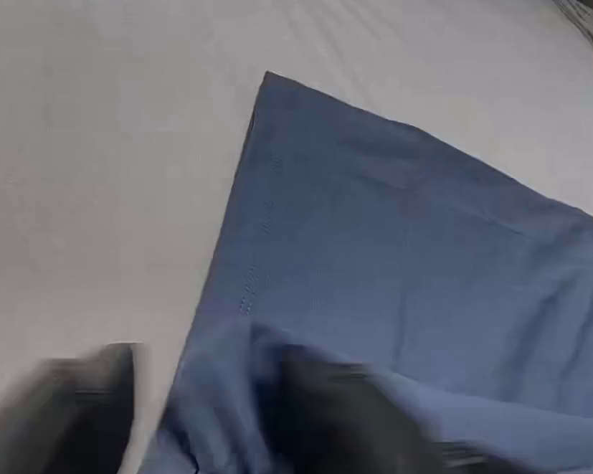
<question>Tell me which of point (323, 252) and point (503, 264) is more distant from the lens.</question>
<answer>Looks like point (503, 264).</answer>
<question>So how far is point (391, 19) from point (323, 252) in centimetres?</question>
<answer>I'd say 28.9 cm.</answer>
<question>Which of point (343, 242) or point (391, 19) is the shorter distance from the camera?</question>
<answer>The nearer one is point (343, 242).</answer>
